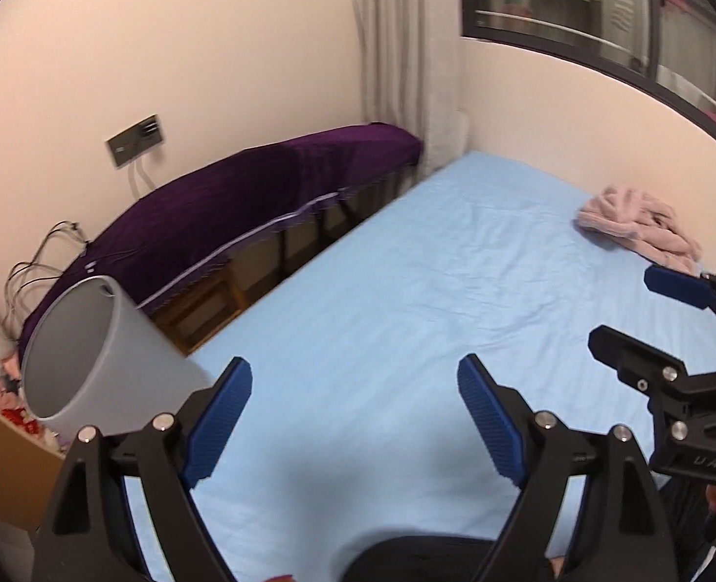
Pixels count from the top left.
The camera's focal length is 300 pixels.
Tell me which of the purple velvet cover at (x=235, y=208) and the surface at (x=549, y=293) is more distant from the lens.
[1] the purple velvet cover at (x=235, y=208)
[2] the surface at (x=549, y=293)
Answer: 1
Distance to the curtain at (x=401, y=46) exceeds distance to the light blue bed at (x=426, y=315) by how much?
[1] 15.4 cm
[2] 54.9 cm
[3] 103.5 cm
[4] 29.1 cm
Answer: 4
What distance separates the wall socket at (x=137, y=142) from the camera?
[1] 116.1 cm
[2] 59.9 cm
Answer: 2
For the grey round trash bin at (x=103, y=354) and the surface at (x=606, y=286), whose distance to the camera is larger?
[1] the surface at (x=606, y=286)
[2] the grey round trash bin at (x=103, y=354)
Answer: 1
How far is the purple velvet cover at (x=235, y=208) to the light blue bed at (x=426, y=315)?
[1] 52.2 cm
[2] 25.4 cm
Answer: 1
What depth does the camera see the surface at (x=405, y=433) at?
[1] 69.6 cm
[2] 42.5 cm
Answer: 2
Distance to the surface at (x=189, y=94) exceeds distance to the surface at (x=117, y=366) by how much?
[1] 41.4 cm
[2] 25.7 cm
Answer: 1
